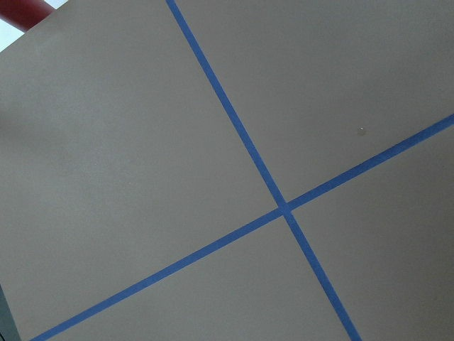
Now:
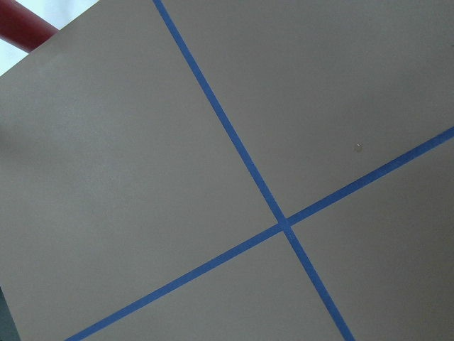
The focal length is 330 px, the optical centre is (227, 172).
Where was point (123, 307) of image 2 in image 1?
[120, 291]
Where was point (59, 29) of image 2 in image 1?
[56, 8]
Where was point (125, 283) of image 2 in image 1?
[122, 267]
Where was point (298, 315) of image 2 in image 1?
[297, 300]
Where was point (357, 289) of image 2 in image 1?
[357, 274]
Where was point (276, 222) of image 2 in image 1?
[276, 207]
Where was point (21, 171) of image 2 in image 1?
[17, 152]
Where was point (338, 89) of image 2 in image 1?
[343, 72]
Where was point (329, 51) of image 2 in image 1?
[334, 32]
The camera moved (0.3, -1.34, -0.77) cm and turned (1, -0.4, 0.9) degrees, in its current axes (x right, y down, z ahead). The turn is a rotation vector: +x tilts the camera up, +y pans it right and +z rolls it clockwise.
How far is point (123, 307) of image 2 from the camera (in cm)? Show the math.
Same point in image 1: (120, 291)
Lens distortion: small
Without the rotation = (120, 291) rotated by (-1, 0.4, -0.9) degrees = (124, 299)
Shift in y = 299 - 307 = -8 px, too small to triangulate
Depth by eye ~ 42.3 cm
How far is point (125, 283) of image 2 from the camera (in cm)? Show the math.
Same point in image 1: (122, 267)
Lens distortion: small
Without the rotation = (122, 267) rotated by (-1, 0.4, -0.9) degrees = (126, 275)
Shift in y = 275 - 283 = -8 px, too small to triangulate
Depth by eye ~ 42.5 cm
